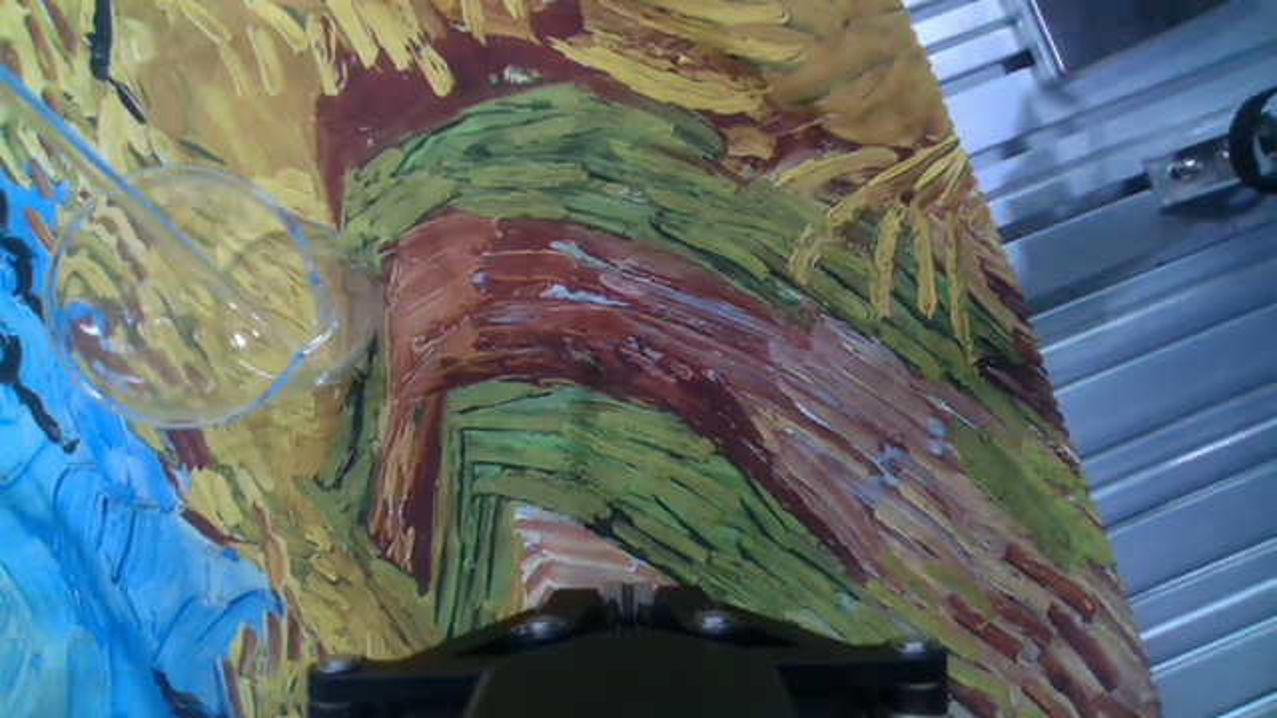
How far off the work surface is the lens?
44.5 cm
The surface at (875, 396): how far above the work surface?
0.0 cm
